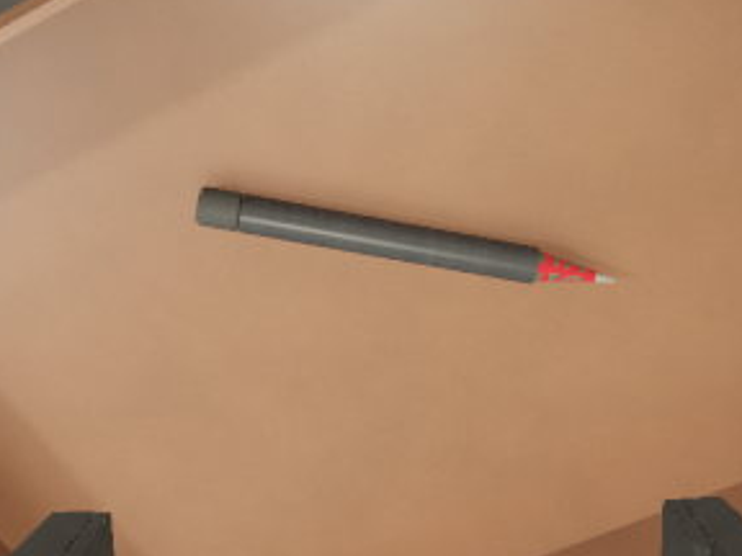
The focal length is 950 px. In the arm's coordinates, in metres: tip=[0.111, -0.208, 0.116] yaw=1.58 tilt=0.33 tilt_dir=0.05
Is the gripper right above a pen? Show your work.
Pen: pixel (385, 238)
Where the gripper would land: (374, 166)
Error right in the image ≈ 0.003 m
Error up in the image ≈ -0.016 m
Image right, in the arm's axes = (cos(yaw), sin(yaw)) = (cos(1.58), sin(1.58)) = (-0.009, 1.000)
Image up, in the arm's axes = (-sin(yaw), cos(yaw)) = (-1.000, -0.009)
Move = error right · image right + error up · image up = 0.003 · (-0.009, 1.000) + (-0.016) · (-1.000, -0.009) = (0.016, 0.003) m
Goal = tip + move = (0.111, -0.208) + (0.016, 0.003) = (0.127, -0.205) m
Length of the move = √(0.016² + 0.003²) = 0.016 m
Lined up (within 0.02 m)? 0.016 < 0.02, so yes
